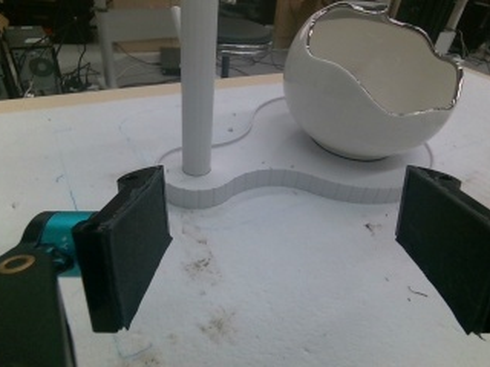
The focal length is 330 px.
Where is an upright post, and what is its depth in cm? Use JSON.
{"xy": [198, 84], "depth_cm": 19.7}
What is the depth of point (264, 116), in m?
0.321
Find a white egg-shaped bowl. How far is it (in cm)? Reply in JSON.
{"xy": [374, 84], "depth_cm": 31.7}
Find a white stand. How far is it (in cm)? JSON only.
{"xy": [297, 184], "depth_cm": 25.6}
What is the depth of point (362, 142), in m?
0.242
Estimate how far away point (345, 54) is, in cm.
30.7
